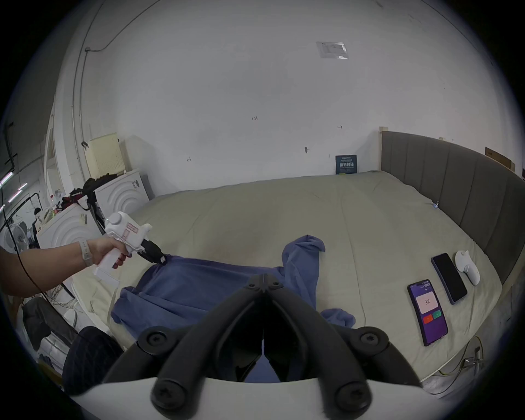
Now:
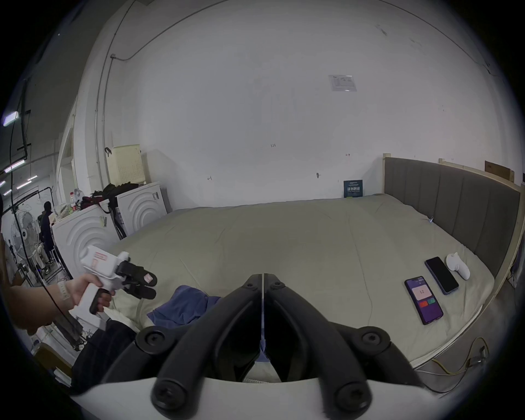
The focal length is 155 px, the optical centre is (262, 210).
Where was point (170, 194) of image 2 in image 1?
[151, 180]
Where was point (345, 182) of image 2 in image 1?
[337, 157]
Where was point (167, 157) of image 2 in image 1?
[145, 142]
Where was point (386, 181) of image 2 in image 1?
[383, 157]
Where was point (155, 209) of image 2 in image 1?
[136, 198]
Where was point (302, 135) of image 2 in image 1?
[287, 106]
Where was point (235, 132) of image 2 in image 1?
[212, 107]
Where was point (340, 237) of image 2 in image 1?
[331, 223]
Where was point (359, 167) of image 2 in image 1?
[353, 141]
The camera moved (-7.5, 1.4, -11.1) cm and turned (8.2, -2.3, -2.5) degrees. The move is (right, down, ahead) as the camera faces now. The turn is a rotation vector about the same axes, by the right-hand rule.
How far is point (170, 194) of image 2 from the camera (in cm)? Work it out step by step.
Match in image 1: (151, 180)
Lens distortion: too large to triangulate
Depth: about 160.0 cm
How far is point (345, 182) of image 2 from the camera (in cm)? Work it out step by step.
Match in image 1: (337, 157)
Lens distortion: too large to triangulate
Depth: about 117.6 cm
